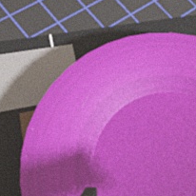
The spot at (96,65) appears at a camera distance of 25 centimeters.
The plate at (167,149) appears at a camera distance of 24 centimeters.
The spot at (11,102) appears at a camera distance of 26 centimeters.
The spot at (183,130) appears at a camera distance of 24 centimeters.
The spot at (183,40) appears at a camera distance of 26 centimeters.
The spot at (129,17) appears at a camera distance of 29 centimeters.
